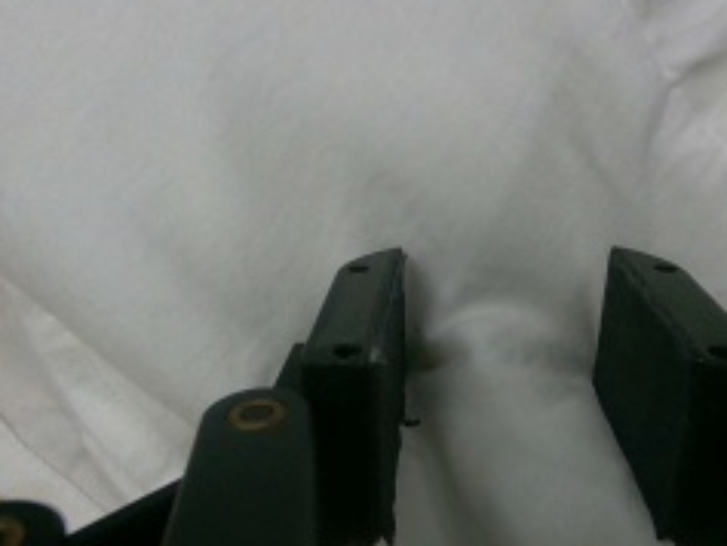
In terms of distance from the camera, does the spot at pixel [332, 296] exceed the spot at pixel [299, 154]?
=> nope
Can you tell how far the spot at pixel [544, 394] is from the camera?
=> around 12.0 cm
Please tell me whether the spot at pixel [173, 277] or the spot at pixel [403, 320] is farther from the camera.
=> the spot at pixel [173, 277]
